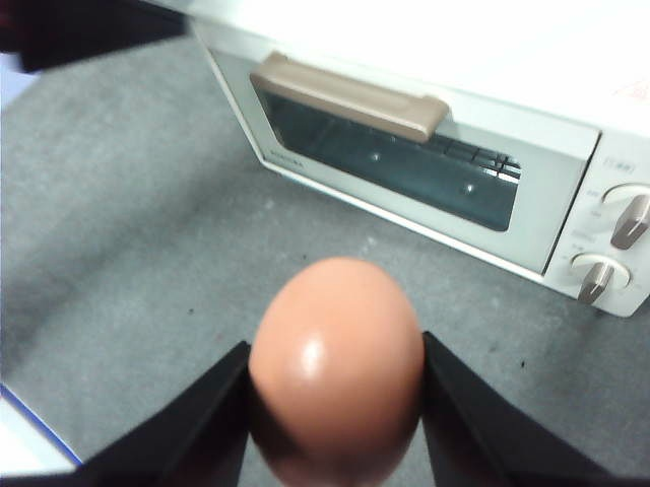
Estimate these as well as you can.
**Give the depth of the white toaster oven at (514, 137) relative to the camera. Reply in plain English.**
It's about 0.26 metres away.

